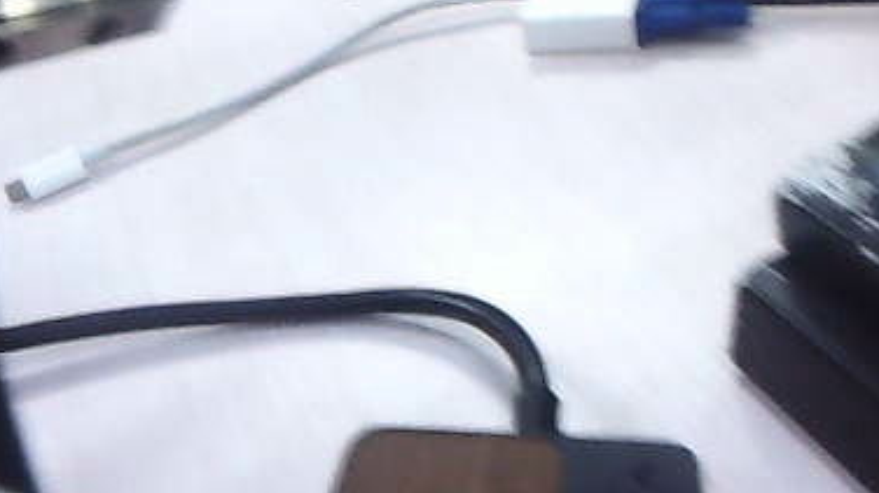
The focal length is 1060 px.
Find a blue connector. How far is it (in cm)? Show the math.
Pixel: (681, 1)
Edge pixels: (637, 4), (749, 4)
Span in pixels = 749 - 637 = 112 px
Real span ≈ 3.6 cm
Distance from the camera = focal length * real span / span in pixels = 1060 * 3.6 / 112 = 34.1 cm
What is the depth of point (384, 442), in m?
0.212
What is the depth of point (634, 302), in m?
0.271
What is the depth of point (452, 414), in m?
0.255
